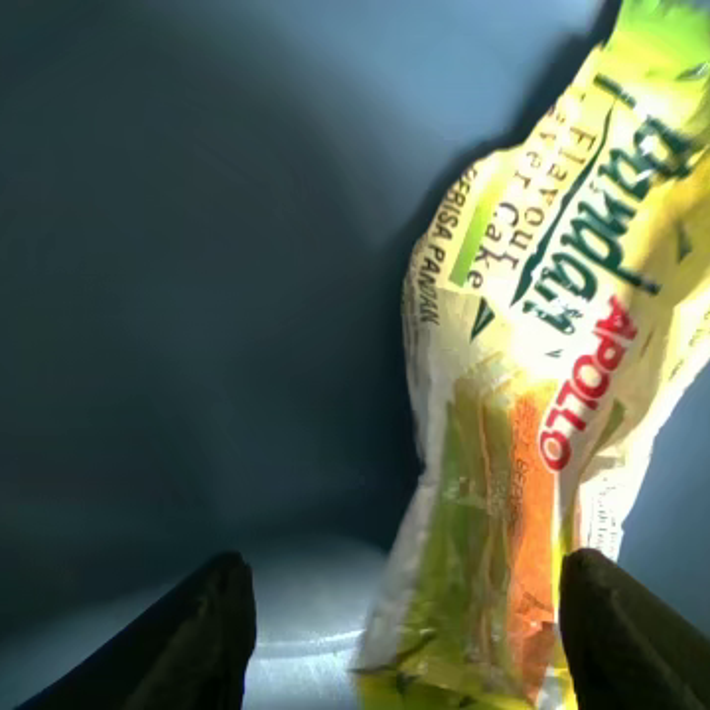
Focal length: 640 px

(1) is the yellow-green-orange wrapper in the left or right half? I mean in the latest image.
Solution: right
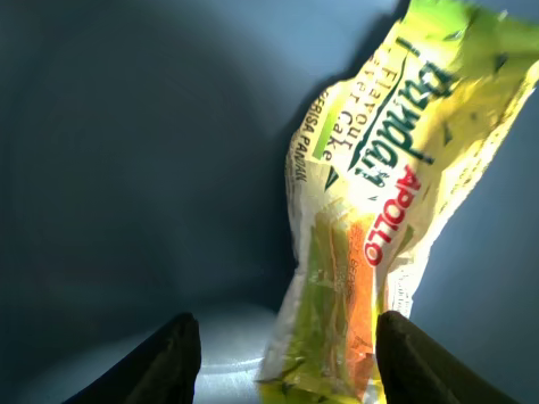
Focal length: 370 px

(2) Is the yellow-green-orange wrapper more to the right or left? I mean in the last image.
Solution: right
